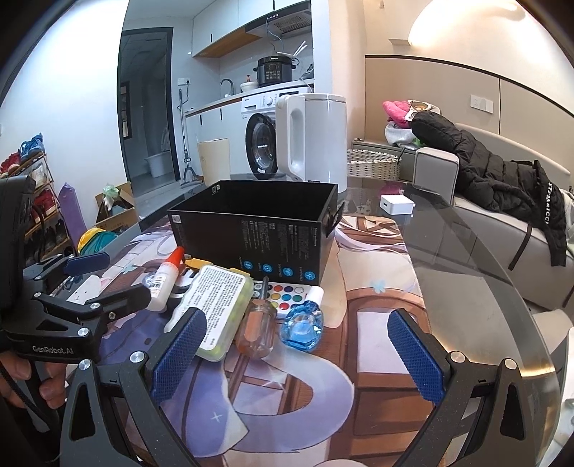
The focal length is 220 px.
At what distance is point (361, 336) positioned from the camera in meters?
0.165

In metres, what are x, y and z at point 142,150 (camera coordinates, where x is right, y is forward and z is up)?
(-3.112, 3.265, 1.966)

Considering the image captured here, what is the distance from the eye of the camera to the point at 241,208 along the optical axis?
322 mm

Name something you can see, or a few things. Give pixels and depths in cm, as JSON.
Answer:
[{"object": "green case", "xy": [219, 309], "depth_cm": 15.9}, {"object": "box", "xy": [251, 230], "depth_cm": 19.6}]

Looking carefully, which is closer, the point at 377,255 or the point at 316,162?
the point at 377,255

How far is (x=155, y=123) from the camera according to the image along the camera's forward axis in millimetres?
2949

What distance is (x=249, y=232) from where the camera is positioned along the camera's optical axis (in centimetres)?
19.8

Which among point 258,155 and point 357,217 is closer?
point 357,217

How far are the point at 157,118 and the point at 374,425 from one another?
455.6cm

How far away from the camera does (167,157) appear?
2846 millimetres

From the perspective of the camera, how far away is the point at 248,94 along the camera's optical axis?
4.461 feet

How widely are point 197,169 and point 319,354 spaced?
2598 millimetres

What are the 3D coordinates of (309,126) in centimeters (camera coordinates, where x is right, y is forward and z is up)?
(2.4, 39.1, 24.4)

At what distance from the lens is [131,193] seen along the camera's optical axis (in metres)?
1.305

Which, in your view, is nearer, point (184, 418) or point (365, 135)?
point (184, 418)

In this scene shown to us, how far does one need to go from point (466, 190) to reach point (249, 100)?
4.824 feet

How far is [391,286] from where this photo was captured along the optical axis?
213 millimetres

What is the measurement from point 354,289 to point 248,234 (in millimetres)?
116
